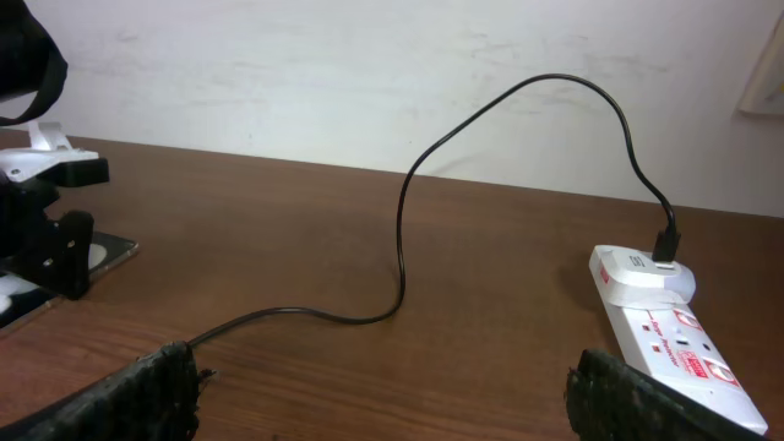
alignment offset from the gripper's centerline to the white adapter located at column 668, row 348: 21cm to the right; 14cm down.
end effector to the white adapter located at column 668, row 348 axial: 16cm.
